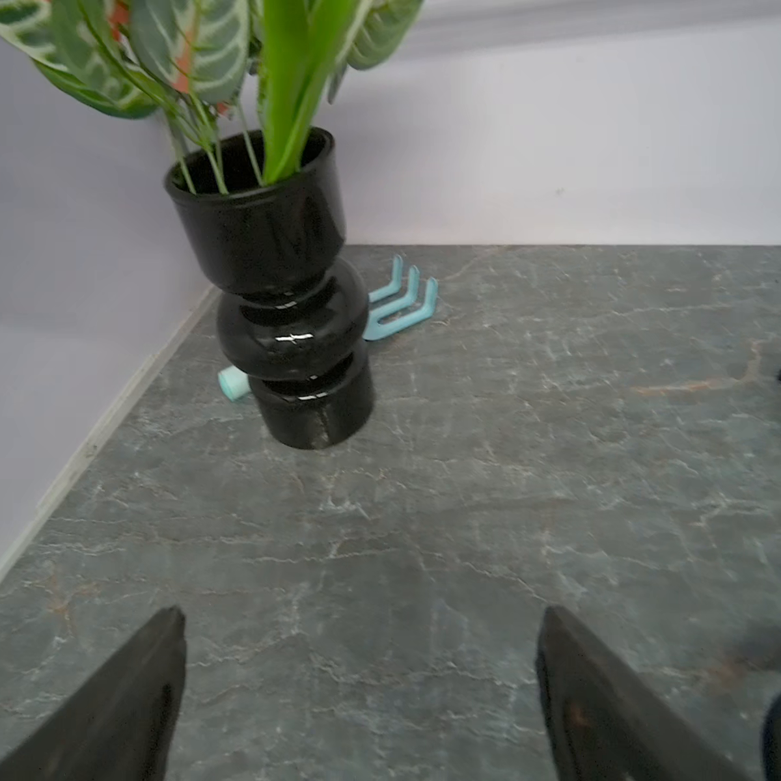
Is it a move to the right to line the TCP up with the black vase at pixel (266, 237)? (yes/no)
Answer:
no
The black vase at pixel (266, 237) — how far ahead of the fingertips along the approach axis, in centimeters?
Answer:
That'd be 17.4 centimeters.
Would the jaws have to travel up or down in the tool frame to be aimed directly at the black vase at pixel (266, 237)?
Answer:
You'd move up.
